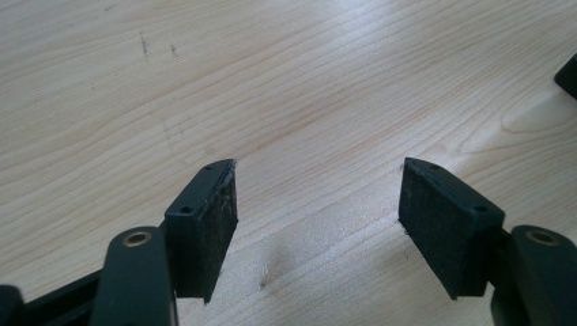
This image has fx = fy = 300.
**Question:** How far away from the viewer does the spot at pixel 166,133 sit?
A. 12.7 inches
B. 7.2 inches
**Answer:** B. 7.2 inches

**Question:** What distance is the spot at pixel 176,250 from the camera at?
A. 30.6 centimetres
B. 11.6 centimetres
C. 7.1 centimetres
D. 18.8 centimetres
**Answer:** C. 7.1 centimetres

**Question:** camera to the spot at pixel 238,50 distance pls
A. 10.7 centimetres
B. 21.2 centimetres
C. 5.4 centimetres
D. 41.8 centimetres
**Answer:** B. 21.2 centimetres

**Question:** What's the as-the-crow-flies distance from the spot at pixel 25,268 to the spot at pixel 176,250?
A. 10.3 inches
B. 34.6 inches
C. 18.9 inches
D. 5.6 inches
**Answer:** D. 5.6 inches

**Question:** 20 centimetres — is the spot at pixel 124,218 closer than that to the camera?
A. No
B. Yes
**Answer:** B. Yes

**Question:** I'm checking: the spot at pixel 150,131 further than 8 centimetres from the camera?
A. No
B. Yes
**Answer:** B. Yes

